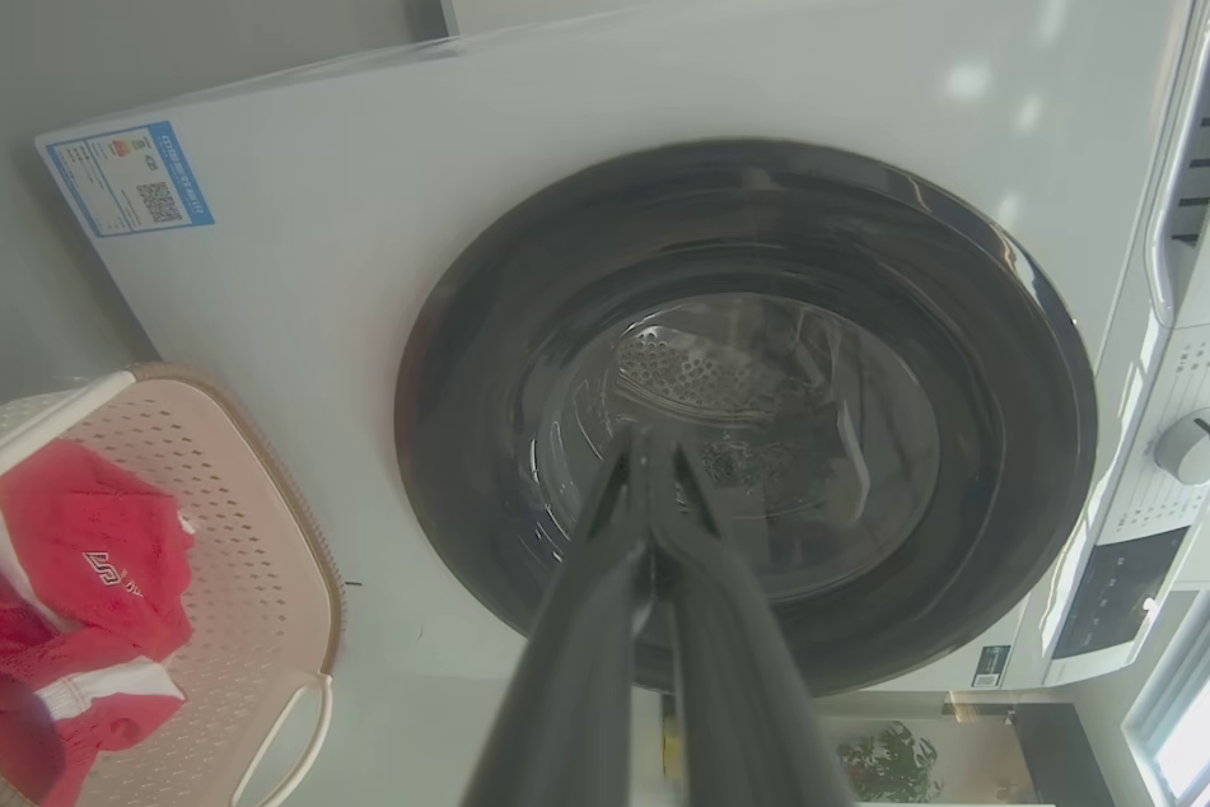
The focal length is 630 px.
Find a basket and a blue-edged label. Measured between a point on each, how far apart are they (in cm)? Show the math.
Basket: pixel (154, 415), depth ≈ 41.8 cm
Blue-edged label: pixel (126, 167), depth ≈ 40.1 cm
Gap in the image plane ≈ 16.7 cm
Depth gap = 41.8 − 40.1 = 1.7 cm
Total distance = √(gap in the image plane² + depth gap²) = √(16.7² + 1.7²) = 16.8 cm
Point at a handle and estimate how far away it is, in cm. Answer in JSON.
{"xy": [300, 768], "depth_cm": 43.5}
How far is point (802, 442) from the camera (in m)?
0.50
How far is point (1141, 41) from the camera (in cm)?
30.6
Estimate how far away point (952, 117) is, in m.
0.33
